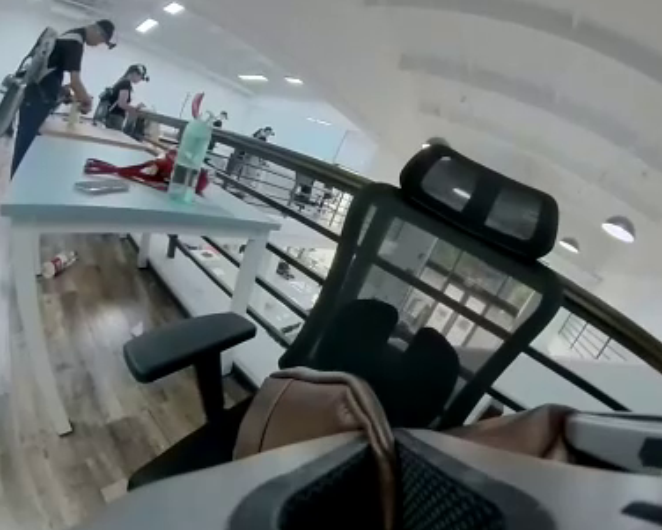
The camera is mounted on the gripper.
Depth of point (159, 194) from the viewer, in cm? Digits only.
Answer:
74.3
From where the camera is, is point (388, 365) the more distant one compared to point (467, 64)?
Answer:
No
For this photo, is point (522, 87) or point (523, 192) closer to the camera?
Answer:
point (523, 192)
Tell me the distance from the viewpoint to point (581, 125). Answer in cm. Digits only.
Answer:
254.6
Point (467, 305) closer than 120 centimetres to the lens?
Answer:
Yes
